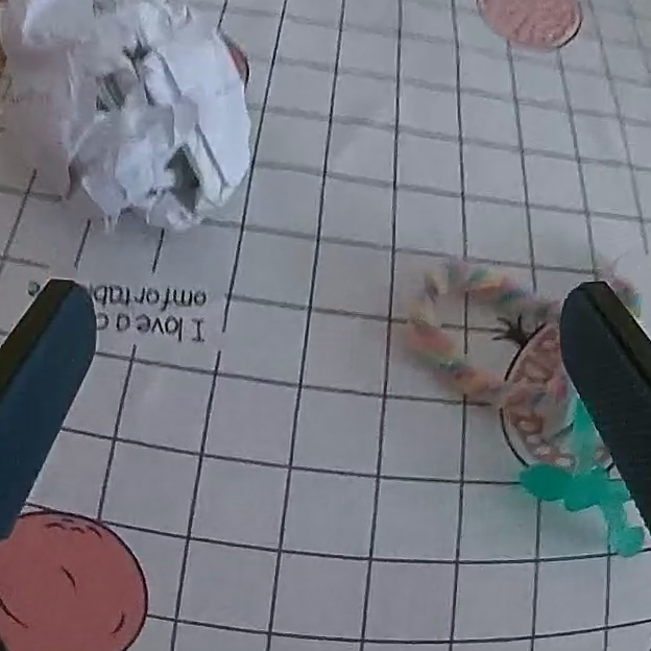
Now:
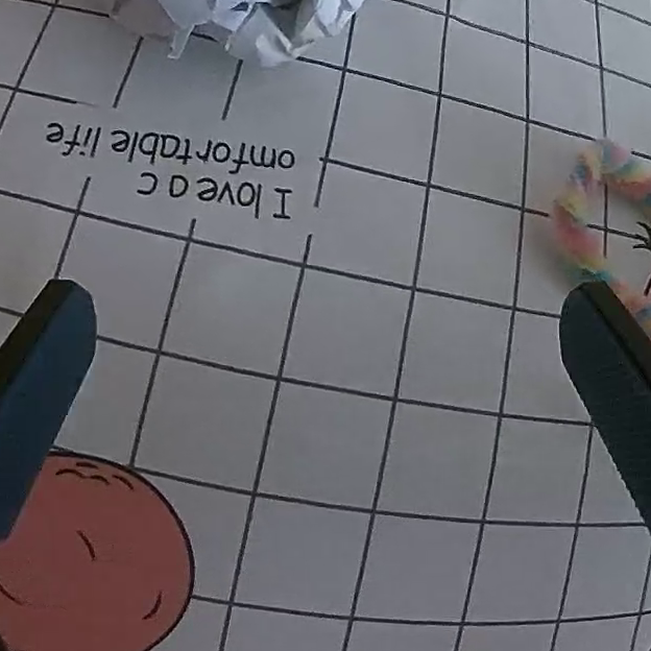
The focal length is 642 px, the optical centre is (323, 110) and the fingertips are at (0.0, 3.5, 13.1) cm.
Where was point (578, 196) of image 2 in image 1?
[427, 307]
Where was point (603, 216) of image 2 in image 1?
[463, 317]
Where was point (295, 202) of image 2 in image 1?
[208, 329]
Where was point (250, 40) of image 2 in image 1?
[163, 215]
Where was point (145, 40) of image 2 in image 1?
[92, 219]
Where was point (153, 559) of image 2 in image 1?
[118, 588]
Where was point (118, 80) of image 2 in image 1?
[76, 247]
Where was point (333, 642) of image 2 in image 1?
out of view
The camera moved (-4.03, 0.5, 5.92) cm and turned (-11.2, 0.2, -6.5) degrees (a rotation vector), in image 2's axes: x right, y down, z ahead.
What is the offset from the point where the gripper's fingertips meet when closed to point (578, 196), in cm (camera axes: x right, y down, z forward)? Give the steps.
Same point in image 1: (427, 307)
Lens distortion: too large to triangulate
Depth ~ 16.7 cm
Right of the camera ~ 7.1 cm
Down from the camera ~ 2.4 cm
Offset = (right, down, depth) - fingertips = (7.1, 2.4, 16.7) - (0.0, 3.5, 13.1) = (7.1, -1.1, 3.6) cm
If I closed now, would that point be between the fingertips? no
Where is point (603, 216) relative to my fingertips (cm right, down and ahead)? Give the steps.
Same point in image 1: (463, 317)
Lens distortion: too large to triangulate
Depth ~ 18.1 cm
Right of the camera ~ 8.6 cm
Down from the camera ~ 3.2 cm
Offset = (right, down, depth) - fingertips = (8.6, 3.2, 18.1) - (0.0, 3.5, 13.1) = (8.6, -0.3, 5.0) cm
If I closed now, would that point be between the fingertips? no
